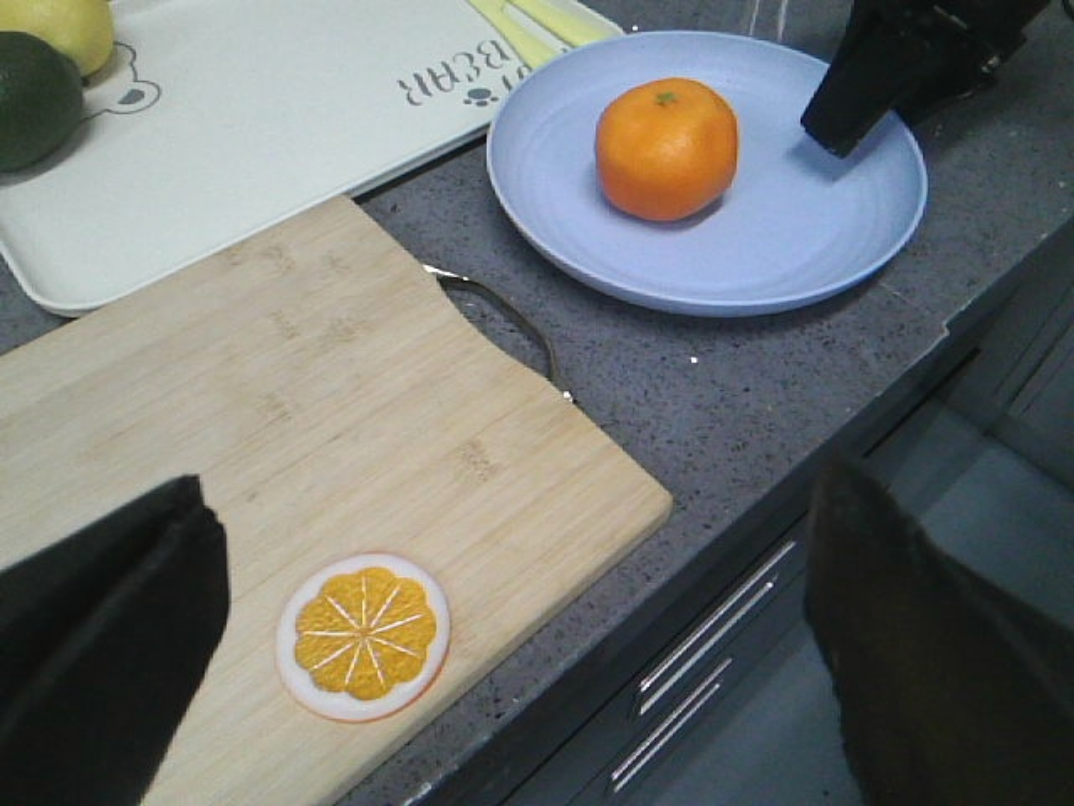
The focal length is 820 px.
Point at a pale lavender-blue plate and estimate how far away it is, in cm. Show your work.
Location: (789, 252)
Edge pixels: (487, 152), (926, 196)
Apparent span = sqrt((926 - 487)**2 + (196 - 152)**2) = 441 px
Actual span ~ 22.1 cm
Depth = focal length * actual span / apparent span = 820 * 22.1 / 441 = 41.1 cm
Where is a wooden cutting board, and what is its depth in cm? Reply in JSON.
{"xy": [338, 437], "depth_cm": 33.5}
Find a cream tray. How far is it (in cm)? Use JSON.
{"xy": [287, 118], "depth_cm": 49.4}
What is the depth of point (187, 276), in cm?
39.0
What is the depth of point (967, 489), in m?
1.275
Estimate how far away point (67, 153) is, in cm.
47.0
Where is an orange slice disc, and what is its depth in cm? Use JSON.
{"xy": [364, 635], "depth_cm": 28.0}
